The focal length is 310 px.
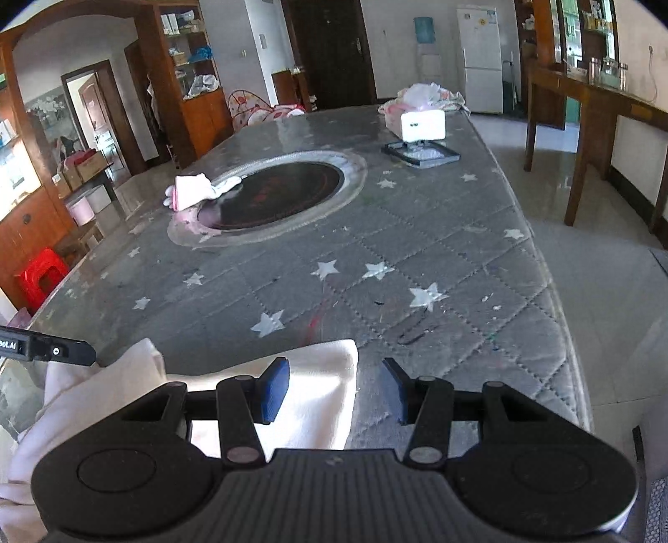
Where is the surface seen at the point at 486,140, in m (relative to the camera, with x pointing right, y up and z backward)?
(1.394, 1.356, -2.360)

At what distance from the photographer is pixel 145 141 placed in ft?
12.06

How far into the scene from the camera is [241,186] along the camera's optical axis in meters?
0.49

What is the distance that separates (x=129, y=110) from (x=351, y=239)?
5064 mm

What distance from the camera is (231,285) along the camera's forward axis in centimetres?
28.7

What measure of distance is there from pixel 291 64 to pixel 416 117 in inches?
165.51

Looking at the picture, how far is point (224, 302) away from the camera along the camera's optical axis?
0.27 m

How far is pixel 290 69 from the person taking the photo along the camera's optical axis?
10.523 feet

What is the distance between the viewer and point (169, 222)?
0.45m

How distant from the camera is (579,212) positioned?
1379mm

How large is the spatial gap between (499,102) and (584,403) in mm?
4029

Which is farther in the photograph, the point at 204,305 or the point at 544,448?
the point at 204,305

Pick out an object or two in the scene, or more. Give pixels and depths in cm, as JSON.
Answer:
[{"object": "quilted star-patterned table", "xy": [418, 234], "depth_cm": 29.4}, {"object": "rumpled cream garment", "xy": [309, 389], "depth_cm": 17.2}]

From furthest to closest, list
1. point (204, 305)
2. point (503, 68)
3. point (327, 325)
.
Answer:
point (503, 68)
point (204, 305)
point (327, 325)

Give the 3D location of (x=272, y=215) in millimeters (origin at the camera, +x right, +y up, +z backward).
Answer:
(-78, 94, -386)

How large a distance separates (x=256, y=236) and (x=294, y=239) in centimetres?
5.3

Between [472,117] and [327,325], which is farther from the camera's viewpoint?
[472,117]

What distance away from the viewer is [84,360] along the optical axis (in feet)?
0.65
